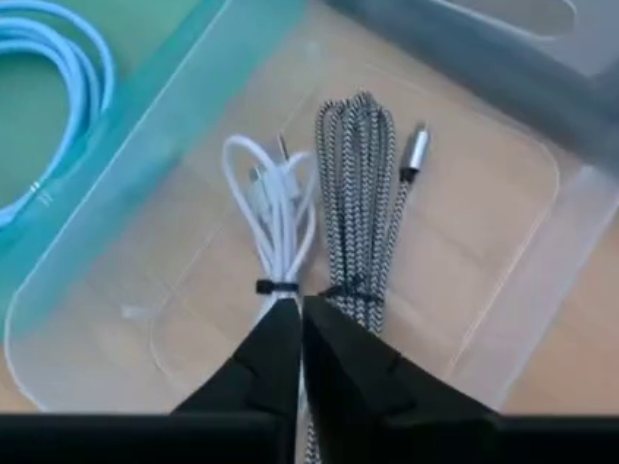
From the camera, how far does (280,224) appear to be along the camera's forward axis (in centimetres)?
20.5

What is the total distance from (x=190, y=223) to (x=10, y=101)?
138 mm

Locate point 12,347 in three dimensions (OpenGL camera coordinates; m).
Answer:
(-0.147, -0.057, -0.217)

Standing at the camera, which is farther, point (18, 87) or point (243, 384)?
point (18, 87)

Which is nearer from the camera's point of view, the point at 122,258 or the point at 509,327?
the point at 509,327

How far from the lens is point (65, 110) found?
24.7 cm

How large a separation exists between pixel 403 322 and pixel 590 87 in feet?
0.371

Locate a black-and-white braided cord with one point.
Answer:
[360,186]

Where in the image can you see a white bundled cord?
(275, 208)

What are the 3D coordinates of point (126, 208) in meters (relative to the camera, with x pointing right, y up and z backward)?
(-0.092, 0.012, -0.228)

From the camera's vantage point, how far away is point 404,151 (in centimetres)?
21.9

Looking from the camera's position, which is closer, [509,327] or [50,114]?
[509,327]

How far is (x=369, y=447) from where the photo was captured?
63 millimetres

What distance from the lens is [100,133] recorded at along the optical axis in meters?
0.228

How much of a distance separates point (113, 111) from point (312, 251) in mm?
123

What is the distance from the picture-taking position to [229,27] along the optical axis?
24.7 cm

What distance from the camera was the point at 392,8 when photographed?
22.0 centimetres

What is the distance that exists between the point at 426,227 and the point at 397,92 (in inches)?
2.61

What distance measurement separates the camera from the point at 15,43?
0.797 ft
